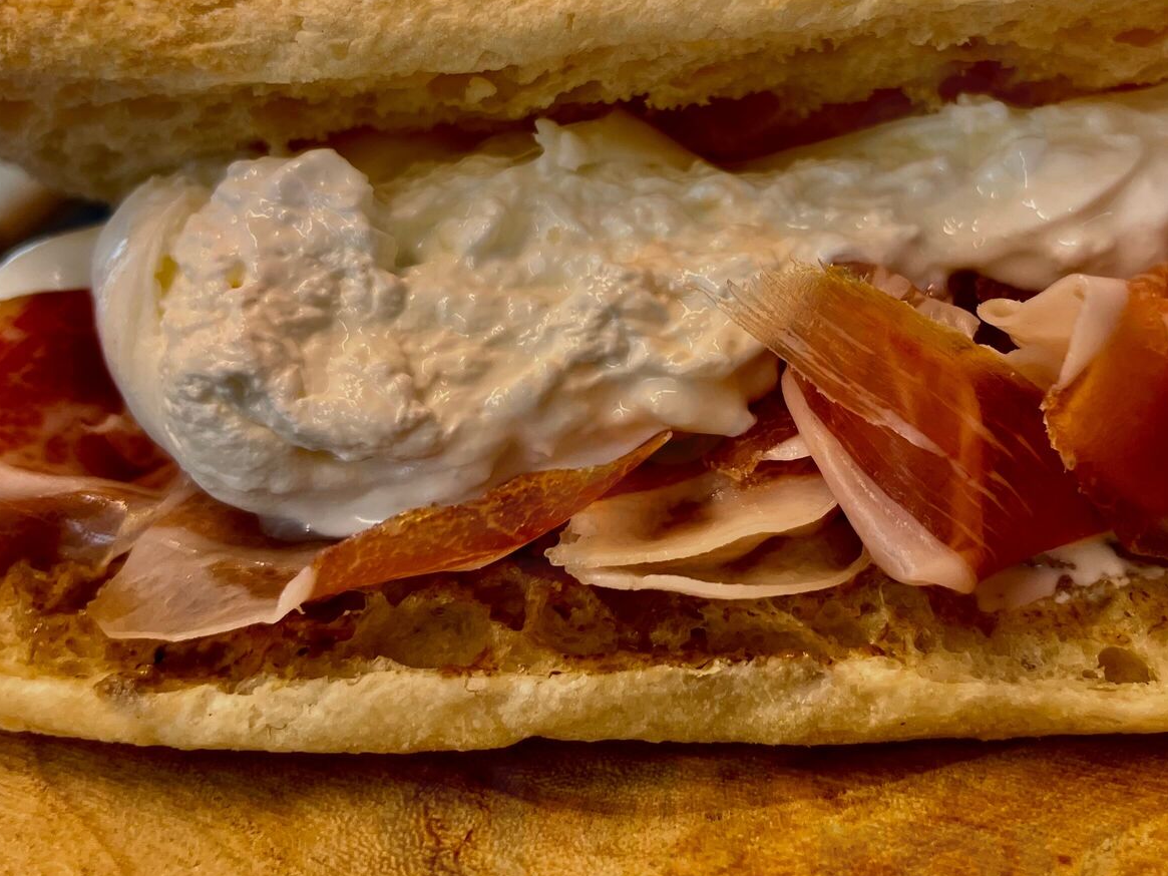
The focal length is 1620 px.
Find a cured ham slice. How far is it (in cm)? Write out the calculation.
Position in the image: (287, 576)
Edge pixels: (88, 608), (663, 439)
Size in the image = √((663 - 88)² + (608 - 439)²) = 599 px
True size ≈ 6.5 cm
Depth = focal length · true size / size in the image = 1620 · 6.5 / 599 = 17.6 cm
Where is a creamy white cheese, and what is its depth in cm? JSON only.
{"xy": [592, 277], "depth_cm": 18.1}
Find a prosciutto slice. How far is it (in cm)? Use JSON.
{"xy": [108, 487], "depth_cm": 19.1}
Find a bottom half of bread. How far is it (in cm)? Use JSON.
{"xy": [786, 661], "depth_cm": 17.3}
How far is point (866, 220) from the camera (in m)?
0.188
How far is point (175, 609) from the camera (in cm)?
17.5
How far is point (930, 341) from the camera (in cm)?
17.8
